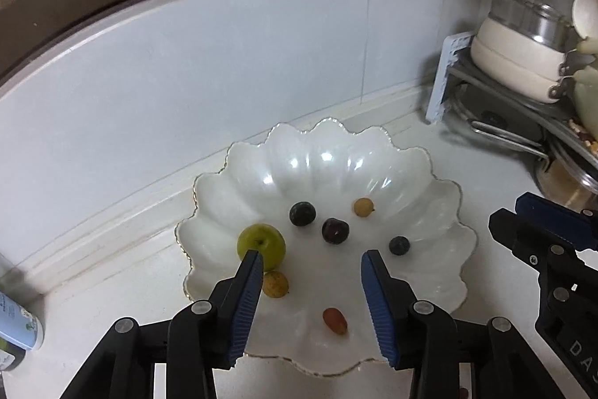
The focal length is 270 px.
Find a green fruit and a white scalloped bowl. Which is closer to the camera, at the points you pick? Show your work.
Green fruit: pixel (260, 237), depth ≈ 24.9 cm
White scalloped bowl: pixel (328, 167), depth ≈ 34.4 cm
Depths: 24.9 < 34.4
Closer: green fruit
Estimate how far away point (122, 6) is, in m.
0.19
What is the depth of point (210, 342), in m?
0.06
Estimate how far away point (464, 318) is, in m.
0.23
